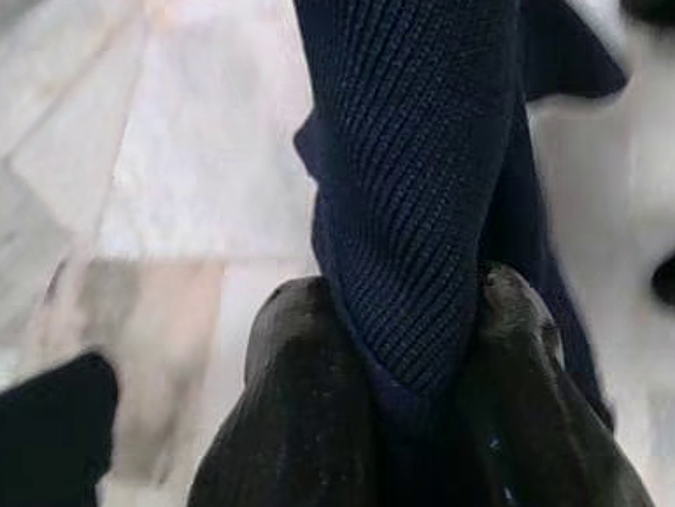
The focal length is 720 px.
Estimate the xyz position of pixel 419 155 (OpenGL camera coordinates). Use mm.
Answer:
(7, 9, -62)

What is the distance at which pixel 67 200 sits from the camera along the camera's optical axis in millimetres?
1013

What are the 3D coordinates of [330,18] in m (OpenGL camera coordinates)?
(-0.001, 0.020, -0.061)

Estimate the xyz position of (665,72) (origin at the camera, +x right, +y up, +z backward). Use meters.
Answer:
(0.321, 0.177, -0.694)

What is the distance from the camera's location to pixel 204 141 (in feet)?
3.04

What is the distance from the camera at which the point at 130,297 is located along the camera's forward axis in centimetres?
96.4

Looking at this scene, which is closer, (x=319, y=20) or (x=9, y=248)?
(x=319, y=20)

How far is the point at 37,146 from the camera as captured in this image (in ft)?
3.41

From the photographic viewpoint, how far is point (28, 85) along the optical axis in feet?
3.44

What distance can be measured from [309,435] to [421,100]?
3.0 cm

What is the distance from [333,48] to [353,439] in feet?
0.11

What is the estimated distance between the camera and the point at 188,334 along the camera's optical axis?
92.6cm

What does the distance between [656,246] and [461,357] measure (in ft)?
2.26

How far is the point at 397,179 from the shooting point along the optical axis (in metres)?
0.06

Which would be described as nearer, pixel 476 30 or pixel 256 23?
pixel 476 30

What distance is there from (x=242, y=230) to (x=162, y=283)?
13.9 cm

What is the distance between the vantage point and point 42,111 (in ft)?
3.40

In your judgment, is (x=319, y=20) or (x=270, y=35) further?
(x=270, y=35)

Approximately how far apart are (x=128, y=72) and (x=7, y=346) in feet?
1.44

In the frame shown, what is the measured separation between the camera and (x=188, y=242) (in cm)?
93.1
